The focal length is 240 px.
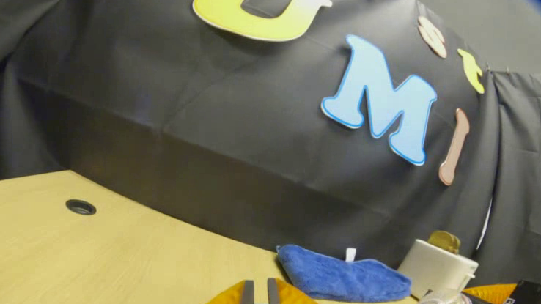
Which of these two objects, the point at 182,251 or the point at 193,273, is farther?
the point at 182,251

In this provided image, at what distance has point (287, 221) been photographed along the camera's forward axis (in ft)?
1.692

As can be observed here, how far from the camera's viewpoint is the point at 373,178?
56.9cm

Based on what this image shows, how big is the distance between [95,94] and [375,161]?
0.712 m

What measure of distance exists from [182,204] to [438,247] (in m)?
0.691

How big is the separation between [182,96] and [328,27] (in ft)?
1.529

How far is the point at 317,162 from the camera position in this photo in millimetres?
538

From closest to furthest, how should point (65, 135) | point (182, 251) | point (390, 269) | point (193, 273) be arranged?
1. point (193, 273)
2. point (182, 251)
3. point (65, 135)
4. point (390, 269)

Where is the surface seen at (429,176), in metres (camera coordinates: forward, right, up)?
(0.616, 0.506, -0.068)

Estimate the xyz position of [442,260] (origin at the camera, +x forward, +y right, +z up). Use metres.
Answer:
(0.431, 0.465, -0.301)

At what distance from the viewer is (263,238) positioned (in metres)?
0.504

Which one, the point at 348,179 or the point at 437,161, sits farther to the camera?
the point at 437,161

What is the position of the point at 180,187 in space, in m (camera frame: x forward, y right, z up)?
(0.471, -0.193, -0.084)

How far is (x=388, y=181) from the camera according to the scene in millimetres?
579

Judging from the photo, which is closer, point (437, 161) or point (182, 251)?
point (182, 251)

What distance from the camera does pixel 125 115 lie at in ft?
1.431

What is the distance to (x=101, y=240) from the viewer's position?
0.237 m

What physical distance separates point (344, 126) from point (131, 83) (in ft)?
1.674

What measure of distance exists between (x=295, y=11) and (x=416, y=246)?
84.1cm

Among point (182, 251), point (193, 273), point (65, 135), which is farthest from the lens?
point (65, 135)

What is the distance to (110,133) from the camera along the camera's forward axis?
43.1 centimetres

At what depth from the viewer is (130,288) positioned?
0.173 metres

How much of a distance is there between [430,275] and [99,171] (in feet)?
2.932
